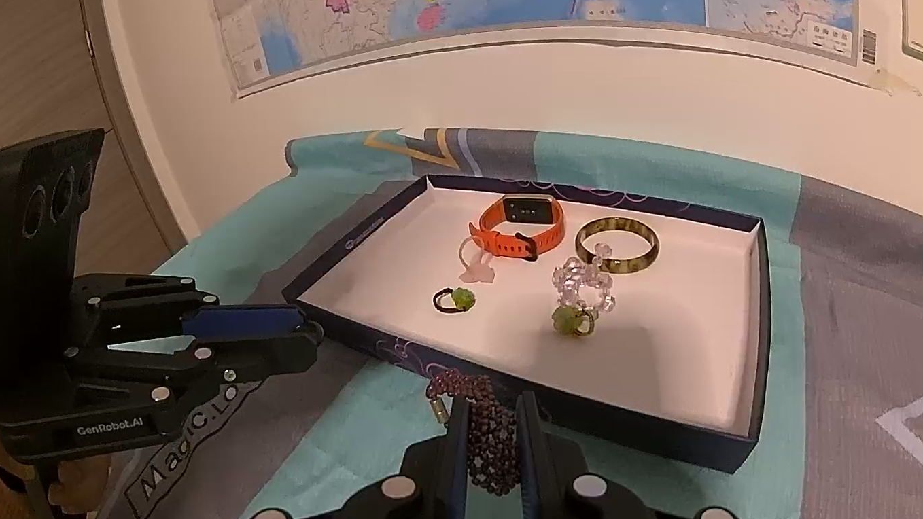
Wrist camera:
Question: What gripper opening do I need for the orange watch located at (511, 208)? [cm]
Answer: 7.2 centimeters

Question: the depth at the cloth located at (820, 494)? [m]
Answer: 0.135 meters

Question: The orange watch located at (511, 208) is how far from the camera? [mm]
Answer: 334 millimeters

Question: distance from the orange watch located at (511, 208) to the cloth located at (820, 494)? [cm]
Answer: 29.5 centimeters

